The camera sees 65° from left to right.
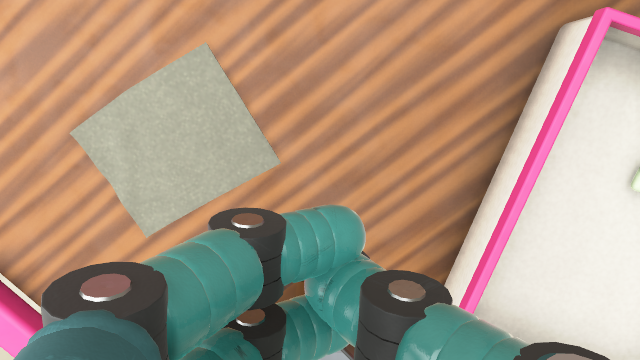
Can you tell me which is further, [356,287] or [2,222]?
[2,222]

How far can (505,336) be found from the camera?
89 millimetres

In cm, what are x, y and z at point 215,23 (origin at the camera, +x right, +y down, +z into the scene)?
(-9.2, -13.8, 44.5)

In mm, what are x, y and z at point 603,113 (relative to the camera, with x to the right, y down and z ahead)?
(249, -58, 442)

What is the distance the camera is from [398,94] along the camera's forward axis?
46.0 cm

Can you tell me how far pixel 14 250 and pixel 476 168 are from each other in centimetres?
47.5

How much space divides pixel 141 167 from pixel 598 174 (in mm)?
425

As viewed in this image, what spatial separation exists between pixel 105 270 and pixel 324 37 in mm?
393

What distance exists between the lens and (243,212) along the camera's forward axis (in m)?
0.108

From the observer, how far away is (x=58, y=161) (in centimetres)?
49.0

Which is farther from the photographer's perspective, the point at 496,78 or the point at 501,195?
the point at 496,78

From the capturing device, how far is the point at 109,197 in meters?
0.501

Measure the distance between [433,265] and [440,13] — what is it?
244 mm

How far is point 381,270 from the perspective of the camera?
111 mm

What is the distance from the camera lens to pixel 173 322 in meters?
0.078

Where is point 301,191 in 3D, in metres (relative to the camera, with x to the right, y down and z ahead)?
(-0.018, 0.011, 0.492)

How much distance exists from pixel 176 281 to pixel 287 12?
1.293 ft

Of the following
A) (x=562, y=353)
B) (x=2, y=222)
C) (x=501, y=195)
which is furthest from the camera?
(x=2, y=222)

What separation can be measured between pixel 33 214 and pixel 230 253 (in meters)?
0.499

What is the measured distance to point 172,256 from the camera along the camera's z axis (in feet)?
0.287

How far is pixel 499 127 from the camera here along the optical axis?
1.529 feet

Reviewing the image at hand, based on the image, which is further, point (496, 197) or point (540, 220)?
point (540, 220)

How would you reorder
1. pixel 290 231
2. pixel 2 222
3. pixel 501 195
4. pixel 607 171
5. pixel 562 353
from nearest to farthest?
pixel 562 353 → pixel 290 231 → pixel 501 195 → pixel 607 171 → pixel 2 222
